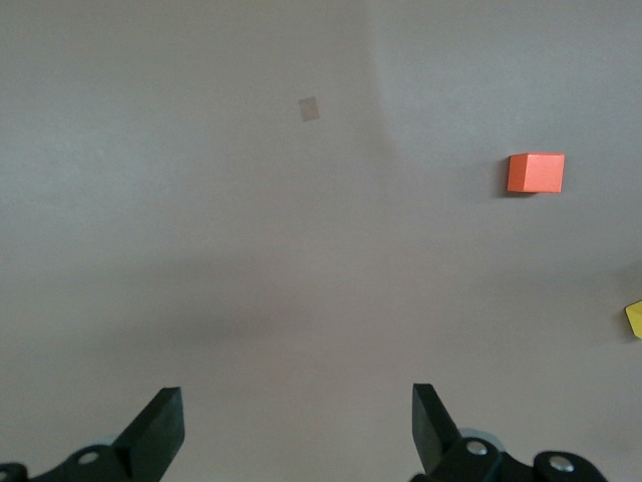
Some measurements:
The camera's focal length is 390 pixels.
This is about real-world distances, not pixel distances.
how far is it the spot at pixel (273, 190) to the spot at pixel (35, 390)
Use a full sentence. From the spot at pixel (273, 190) to the spot at pixel (35, 390) it is 48.8 cm.
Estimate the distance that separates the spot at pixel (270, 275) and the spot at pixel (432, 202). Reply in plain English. Straight-line distance, the spot at pixel (270, 275) to the spot at pixel (432, 202): 25.5 cm.
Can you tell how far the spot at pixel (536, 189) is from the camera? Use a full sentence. From the viewpoint of this photo, the spot at pixel (536, 189) is 49.5 cm away.
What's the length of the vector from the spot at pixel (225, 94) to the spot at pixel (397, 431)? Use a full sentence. Measured point to point, the spot at pixel (225, 94) and the spot at pixel (397, 431) are 56.2 cm apart.
